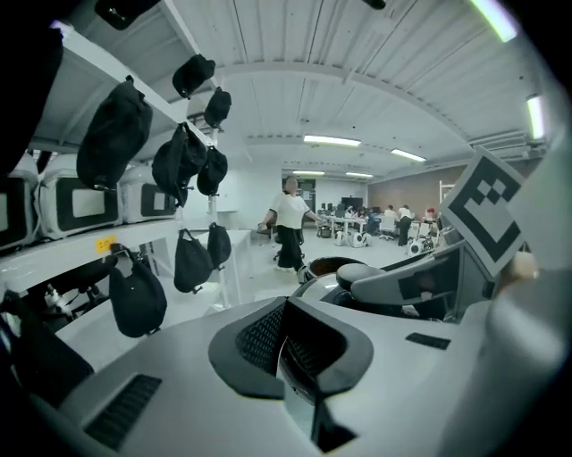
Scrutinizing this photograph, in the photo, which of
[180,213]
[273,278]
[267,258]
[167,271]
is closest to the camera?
[180,213]

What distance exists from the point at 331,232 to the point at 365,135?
126.20 inches

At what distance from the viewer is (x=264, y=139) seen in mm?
3056

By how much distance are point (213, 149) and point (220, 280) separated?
76.2 cm

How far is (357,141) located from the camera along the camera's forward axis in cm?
226.4

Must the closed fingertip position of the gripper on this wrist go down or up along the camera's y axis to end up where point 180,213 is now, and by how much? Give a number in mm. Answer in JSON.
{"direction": "up", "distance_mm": 154}

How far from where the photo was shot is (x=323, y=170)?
16.211 feet

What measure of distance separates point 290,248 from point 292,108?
2485 mm

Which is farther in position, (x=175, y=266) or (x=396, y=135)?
(x=396, y=135)

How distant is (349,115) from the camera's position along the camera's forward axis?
1948 millimetres

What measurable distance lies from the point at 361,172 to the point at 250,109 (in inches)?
184.62

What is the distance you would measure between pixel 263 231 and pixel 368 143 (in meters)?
3.834

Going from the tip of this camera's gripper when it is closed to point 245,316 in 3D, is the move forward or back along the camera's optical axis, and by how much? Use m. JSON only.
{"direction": "back", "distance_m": 0.038}

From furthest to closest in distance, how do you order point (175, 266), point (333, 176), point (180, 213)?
1. point (333, 176)
2. point (180, 213)
3. point (175, 266)

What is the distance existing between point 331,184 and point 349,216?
1706mm

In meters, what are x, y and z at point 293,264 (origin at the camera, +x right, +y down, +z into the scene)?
(0.150, 0.544, 2.149)

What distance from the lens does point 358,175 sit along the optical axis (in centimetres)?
486.5

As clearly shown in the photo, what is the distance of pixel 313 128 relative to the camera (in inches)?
101.04

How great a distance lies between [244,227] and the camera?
4.421 meters

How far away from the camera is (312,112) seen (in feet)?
6.548

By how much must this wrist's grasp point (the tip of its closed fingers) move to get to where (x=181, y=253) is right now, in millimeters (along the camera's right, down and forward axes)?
(-372, 24, 300)

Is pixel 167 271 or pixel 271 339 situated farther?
pixel 167 271

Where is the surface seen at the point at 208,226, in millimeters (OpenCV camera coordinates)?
(-402, -27, 665)

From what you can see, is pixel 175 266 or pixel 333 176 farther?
pixel 333 176

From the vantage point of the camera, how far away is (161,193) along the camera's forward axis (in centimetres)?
50.6

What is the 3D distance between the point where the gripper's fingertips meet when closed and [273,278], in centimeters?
207.7

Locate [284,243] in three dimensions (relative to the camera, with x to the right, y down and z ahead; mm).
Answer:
(5, 184, 2043)
